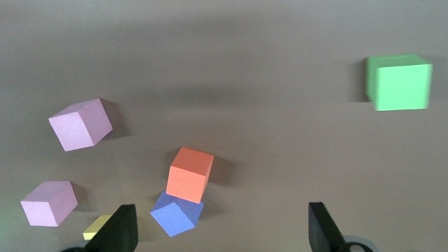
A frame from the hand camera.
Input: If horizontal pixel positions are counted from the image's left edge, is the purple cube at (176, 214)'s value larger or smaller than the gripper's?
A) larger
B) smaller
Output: B
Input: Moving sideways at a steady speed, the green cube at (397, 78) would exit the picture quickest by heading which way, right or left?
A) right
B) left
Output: A
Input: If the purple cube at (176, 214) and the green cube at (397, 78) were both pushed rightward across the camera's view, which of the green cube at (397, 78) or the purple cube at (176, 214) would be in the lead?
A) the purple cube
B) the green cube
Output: B
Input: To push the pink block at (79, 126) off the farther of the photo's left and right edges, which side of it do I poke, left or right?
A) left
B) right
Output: A
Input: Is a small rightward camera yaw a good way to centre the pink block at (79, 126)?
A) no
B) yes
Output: A
